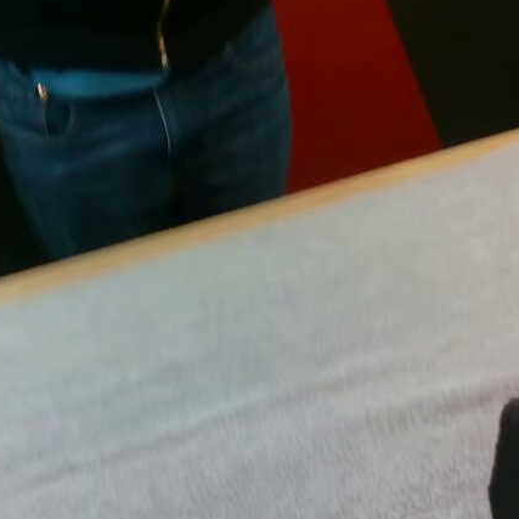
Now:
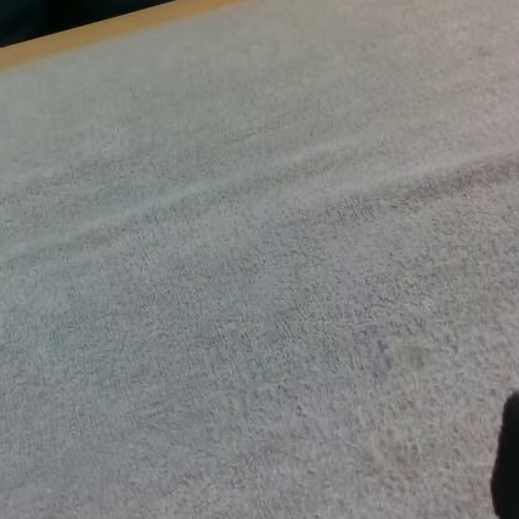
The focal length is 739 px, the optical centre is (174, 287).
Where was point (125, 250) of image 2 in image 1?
[198, 452]
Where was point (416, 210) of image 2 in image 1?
[444, 424]
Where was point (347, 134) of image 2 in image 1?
[384, 346]
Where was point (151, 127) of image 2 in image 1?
[218, 333]
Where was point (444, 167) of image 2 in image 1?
[468, 382]
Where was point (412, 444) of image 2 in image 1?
out of view
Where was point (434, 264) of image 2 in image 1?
[459, 476]
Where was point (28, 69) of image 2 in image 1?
[115, 276]
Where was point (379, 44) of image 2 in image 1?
[413, 259]
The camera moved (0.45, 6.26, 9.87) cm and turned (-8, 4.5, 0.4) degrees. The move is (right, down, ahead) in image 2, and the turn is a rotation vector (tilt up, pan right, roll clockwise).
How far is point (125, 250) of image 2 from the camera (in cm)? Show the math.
In image 1: (198, 452)
Lens distortion: small
With the camera's turn undone = (198, 452) rotated by (8, -4.5, -0.4) degrees = (141, 346)
Parallax in y = 346 - 250 = 96 px
Pixels from centre = 346 - 287 = 59 px
Depth = (focal length · move down - pixels from centre · move ahead) / parallax = (739 · 6.26 - 59 · 9.87) / 96 = (4626.14 - 582.33) / 96 = 4043.81 / 96 = 42.1 cm
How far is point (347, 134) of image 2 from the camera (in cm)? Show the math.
In image 1: (384, 346)
Lens distortion: small
With the camera's turn undone = (384, 346) rotated by (8, -4.5, -0.4) degrees = (322, 241)
Parallax in y = 241 - 134 = 107 px
Pixels from centre = 241 - 287 = -46 px
Depth = (focal length · move down - pixels from centre · move ahead) / parallax = (739 · 6.26 - (-46) · 9.87) / 107 = (4626.14 - (-454.02)) / 107 = 5080.16 / 107 = 47.5 cm
